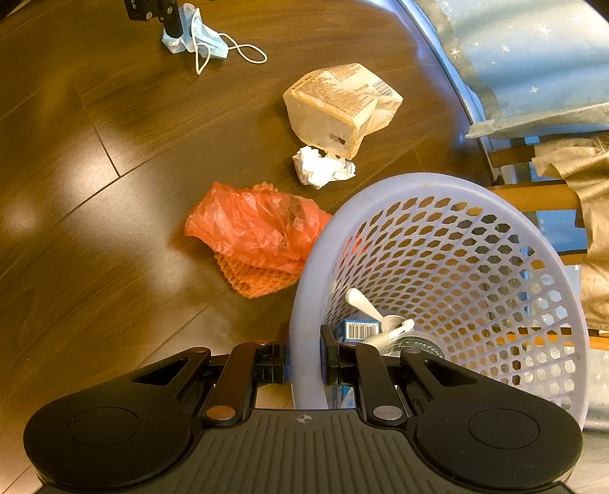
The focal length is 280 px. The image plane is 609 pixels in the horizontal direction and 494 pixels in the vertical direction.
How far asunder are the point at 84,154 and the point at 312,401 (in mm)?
262

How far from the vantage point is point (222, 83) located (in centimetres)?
25.9

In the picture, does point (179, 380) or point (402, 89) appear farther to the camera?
point (402, 89)

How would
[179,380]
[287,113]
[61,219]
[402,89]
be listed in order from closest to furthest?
[179,380] < [61,219] < [287,113] < [402,89]

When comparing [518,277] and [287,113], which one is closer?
[518,277]

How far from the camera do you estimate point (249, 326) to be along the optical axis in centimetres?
27.7

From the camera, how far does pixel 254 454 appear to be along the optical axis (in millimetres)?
44

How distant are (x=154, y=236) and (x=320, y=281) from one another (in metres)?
0.18

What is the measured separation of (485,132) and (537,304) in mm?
398

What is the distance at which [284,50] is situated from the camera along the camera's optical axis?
30.4 centimetres

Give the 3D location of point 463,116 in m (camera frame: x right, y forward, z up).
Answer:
(0.424, 0.613, 0.392)

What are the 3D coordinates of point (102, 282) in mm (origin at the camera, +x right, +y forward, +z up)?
(-171, 200, -17)

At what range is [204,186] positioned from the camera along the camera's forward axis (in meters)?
0.25

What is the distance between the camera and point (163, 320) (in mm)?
230

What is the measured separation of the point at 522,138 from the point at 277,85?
74.2 centimetres

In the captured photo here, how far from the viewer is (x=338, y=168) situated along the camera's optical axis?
30.3 centimetres

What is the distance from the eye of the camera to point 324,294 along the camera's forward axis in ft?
0.39

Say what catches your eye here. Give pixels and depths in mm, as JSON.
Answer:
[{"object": "printed paper bag", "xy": [343, 106], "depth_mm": 249}, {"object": "orange plastic bag", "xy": [259, 224], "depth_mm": 205}, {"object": "lilac basket", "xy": [438, 190], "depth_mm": 161}]
